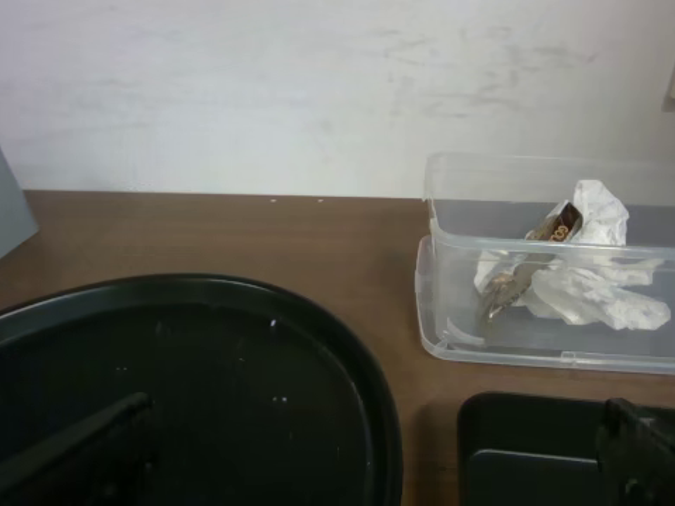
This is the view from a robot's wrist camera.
Q: Along the gripper's pointing direction, how far is the fingertip plane from the shallow black tray at [259, 377]?
a) 19 cm b) 11 cm c) 33 cm
A: a
Q: The shallow black tray at [259, 377]: left or right of the hand?
a) left b) right
A: a
